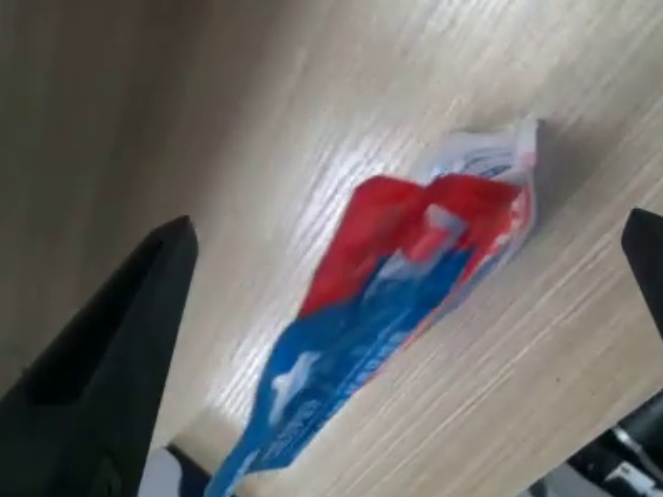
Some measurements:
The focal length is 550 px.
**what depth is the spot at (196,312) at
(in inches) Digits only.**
14.7

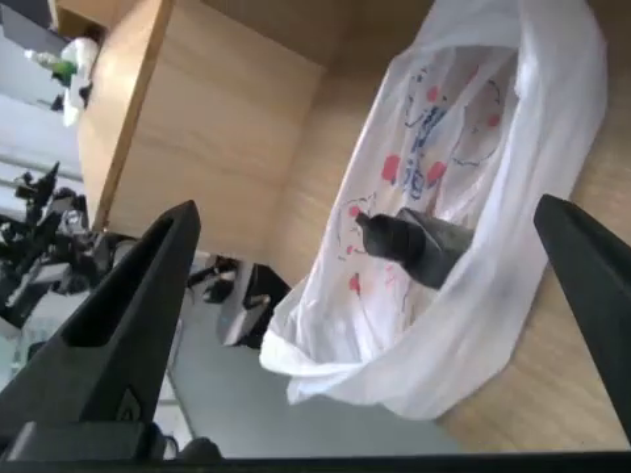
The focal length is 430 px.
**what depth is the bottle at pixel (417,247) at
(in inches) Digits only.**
12.7

